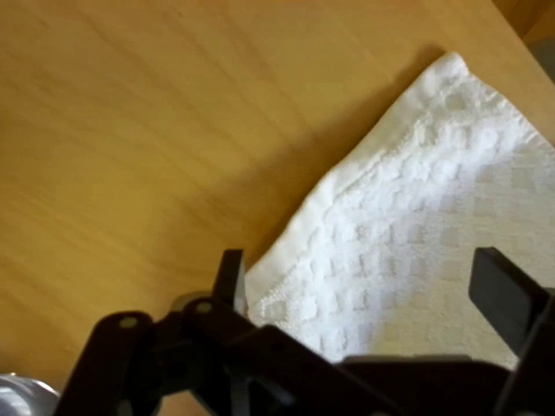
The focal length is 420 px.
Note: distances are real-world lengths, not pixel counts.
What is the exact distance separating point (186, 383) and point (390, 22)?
182 mm

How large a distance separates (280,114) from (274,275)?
0.078 m

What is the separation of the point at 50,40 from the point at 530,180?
9.44 inches

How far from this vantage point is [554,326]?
0.097m

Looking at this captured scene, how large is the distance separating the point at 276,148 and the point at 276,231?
43 mm

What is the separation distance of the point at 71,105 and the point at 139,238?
6.8 cm

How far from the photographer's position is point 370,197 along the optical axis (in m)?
0.218

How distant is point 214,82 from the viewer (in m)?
0.200

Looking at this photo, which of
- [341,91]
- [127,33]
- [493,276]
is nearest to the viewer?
[493,276]

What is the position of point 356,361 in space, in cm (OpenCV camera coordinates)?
(1.8, 3.5, 9.7)

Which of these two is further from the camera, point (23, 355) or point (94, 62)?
point (23, 355)

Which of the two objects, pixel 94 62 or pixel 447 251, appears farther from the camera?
pixel 447 251

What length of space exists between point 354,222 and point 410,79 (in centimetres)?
7.8

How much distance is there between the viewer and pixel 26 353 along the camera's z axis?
213 millimetres

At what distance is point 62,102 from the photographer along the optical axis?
0.626 ft

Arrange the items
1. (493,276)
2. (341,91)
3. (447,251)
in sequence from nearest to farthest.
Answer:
(493,276), (341,91), (447,251)

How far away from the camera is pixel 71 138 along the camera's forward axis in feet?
0.639

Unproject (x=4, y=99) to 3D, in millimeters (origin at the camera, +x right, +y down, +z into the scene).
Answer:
(-119, -47, 186)

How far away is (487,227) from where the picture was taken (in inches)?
9.10

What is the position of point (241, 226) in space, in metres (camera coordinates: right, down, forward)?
(-0.019, 0.010, 0.218)

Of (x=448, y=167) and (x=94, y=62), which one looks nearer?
(x=94, y=62)

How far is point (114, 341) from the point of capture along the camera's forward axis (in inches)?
3.94

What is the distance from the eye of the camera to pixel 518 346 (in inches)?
5.10
